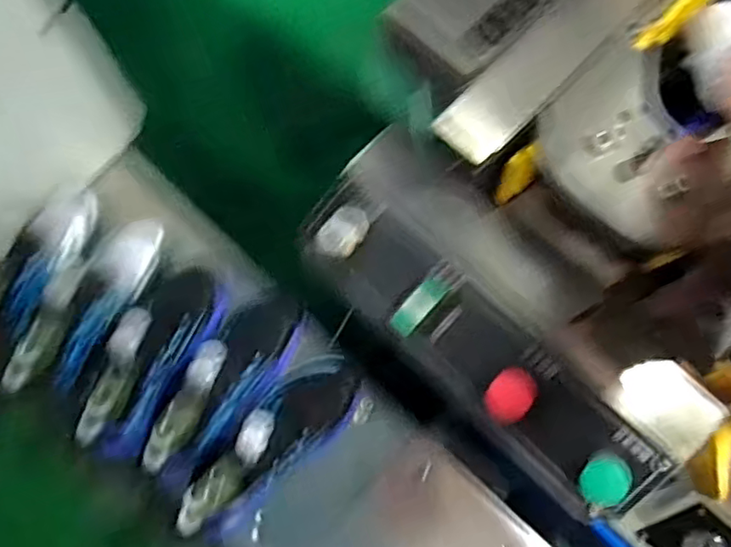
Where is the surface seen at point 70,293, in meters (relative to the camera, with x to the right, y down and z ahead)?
(-0.323, 0.022, 0.660)

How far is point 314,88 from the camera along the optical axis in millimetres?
1470

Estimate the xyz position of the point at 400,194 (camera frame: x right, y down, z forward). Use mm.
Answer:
(36, -81, 620)

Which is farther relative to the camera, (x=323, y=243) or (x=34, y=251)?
(x=34, y=251)

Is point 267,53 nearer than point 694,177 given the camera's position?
No

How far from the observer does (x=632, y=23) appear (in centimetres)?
54.4

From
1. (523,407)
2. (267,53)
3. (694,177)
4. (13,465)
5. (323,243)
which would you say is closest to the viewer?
(694,177)

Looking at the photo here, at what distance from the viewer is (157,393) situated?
0.666 meters

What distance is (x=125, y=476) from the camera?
0.671 m

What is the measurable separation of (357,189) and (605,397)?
31.4 centimetres

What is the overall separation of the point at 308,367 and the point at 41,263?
0.344 metres

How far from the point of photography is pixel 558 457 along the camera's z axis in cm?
58.2

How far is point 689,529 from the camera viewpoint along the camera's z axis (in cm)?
70.0

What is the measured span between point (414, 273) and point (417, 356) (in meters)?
0.084

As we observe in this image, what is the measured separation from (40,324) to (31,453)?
0.211 m

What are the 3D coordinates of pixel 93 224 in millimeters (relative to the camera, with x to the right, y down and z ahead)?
(-341, -61, 759)

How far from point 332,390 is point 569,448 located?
263 millimetres

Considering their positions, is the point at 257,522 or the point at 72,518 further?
the point at 72,518

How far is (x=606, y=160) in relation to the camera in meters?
0.505

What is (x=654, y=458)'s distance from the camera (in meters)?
0.550

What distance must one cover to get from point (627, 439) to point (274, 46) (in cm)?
121.1

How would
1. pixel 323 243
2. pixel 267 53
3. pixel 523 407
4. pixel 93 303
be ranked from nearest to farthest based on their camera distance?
pixel 523 407
pixel 323 243
pixel 93 303
pixel 267 53

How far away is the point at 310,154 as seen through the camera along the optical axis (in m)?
1.522
